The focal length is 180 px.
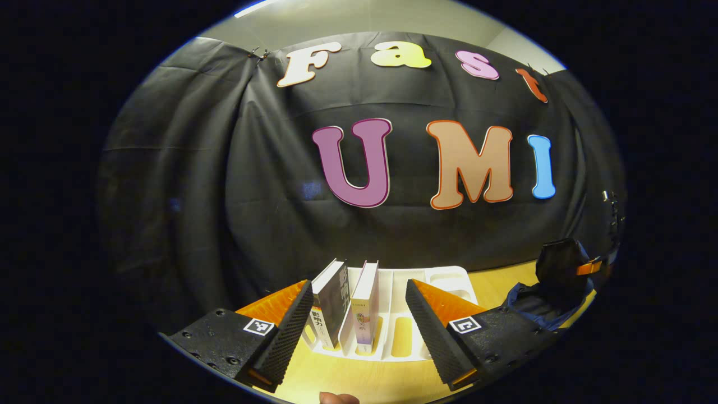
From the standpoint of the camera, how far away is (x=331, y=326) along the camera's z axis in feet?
0.96

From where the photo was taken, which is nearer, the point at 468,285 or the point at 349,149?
the point at 468,285

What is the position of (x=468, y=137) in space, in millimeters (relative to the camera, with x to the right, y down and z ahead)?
(358, -247, 465)

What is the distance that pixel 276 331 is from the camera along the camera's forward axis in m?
0.06

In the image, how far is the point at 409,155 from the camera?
520mm

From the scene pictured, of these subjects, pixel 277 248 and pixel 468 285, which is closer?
pixel 468 285

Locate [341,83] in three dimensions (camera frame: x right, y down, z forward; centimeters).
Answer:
(-6.1, -51.6, 52.9)

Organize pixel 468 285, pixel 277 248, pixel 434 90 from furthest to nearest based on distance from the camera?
pixel 277 248 → pixel 434 90 → pixel 468 285

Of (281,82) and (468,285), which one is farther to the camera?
(281,82)

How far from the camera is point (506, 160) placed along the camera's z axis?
0.45m

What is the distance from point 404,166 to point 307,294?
19.62 inches

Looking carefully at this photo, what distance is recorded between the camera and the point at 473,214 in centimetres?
52.0

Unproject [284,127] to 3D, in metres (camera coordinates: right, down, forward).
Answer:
(-0.286, -0.338, 0.593)

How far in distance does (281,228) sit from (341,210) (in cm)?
24.9

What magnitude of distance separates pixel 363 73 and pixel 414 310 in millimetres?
757

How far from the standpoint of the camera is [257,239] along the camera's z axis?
58.5 centimetres

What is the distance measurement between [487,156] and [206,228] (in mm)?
976

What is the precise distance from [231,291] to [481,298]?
0.96 m

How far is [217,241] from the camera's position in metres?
0.47

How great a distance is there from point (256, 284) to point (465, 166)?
3.051ft

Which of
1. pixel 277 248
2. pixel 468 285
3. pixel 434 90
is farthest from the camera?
pixel 277 248

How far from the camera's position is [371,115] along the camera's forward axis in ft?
1.70

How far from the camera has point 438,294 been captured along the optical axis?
0.11m
